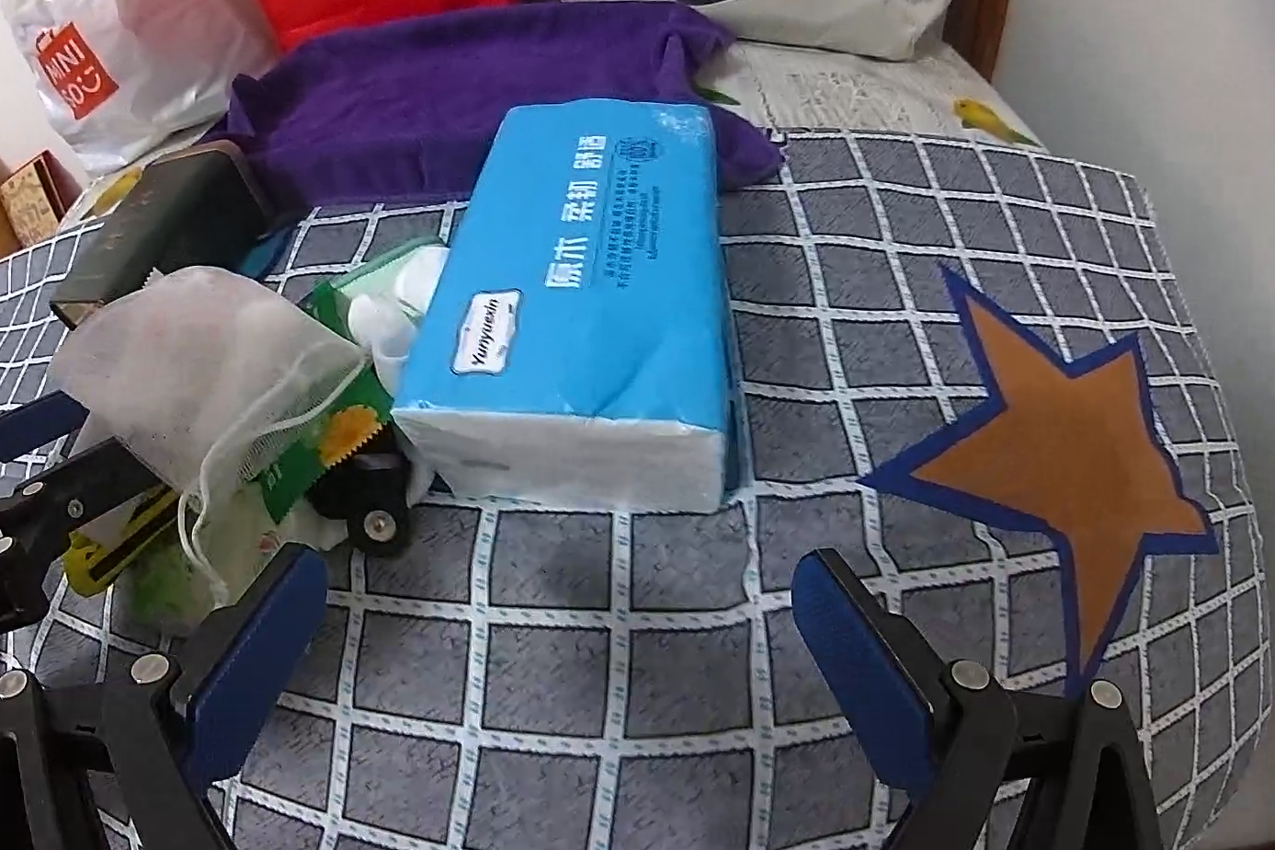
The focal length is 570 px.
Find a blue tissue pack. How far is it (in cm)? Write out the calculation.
Pixel: (584, 307)
Edges: (433, 299), (726, 307)
Size in the image = √((726 − 433)² + (307 − 299)²) = 293 px
Real size ≈ 8.4 cm
Depth = focal length × real size / size in the image = 570 × 8.4 / 293 = 16.3 cm
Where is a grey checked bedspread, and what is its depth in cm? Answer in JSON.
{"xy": [639, 648], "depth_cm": 15.2}
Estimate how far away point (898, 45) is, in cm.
33.1
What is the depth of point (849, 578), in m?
0.089
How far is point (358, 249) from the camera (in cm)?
27.0
